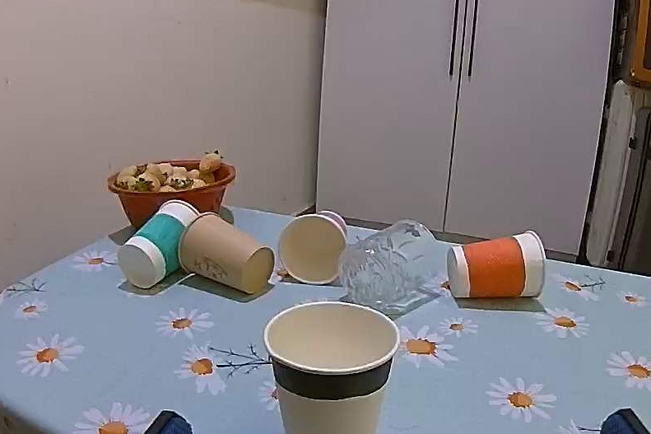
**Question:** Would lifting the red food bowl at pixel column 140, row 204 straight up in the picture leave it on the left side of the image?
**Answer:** Yes.

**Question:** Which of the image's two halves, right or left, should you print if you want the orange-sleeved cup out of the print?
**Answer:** Left.

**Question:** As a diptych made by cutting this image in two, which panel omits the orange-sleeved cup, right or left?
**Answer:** Left.

